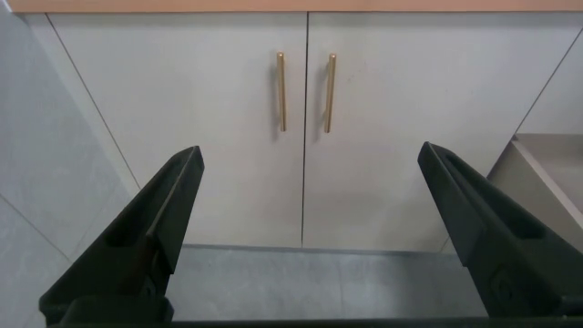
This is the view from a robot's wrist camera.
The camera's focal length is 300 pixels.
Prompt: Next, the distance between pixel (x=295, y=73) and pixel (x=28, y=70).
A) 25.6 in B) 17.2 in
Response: B)

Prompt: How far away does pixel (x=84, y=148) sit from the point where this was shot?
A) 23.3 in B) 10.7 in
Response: A)

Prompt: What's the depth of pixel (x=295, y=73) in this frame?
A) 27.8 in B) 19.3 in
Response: B)

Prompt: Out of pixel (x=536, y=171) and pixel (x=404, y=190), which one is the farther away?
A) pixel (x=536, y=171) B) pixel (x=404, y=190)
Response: B)

